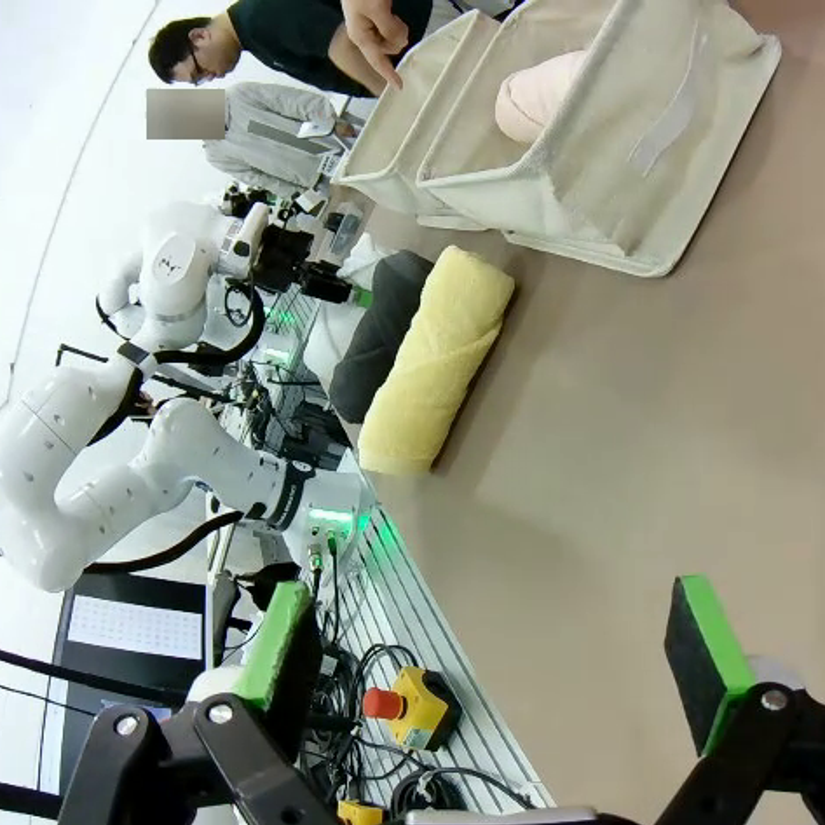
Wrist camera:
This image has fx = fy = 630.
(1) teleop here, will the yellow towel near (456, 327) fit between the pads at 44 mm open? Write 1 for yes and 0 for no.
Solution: 0
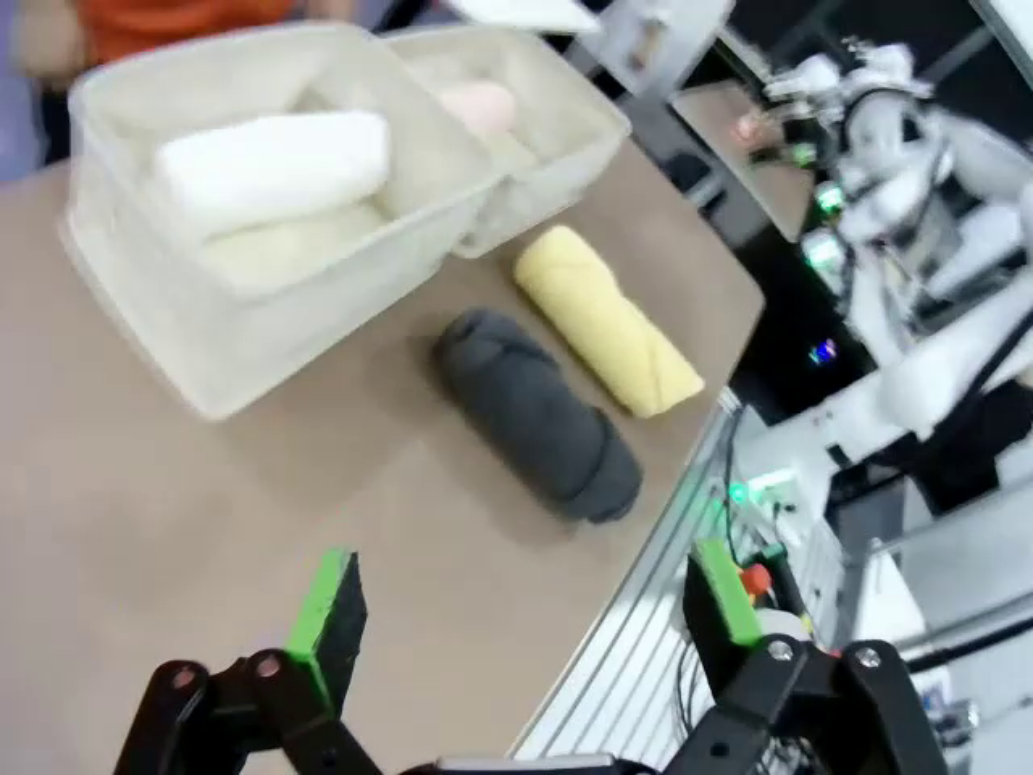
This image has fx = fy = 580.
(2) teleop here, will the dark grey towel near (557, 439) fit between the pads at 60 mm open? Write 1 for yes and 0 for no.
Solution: 0
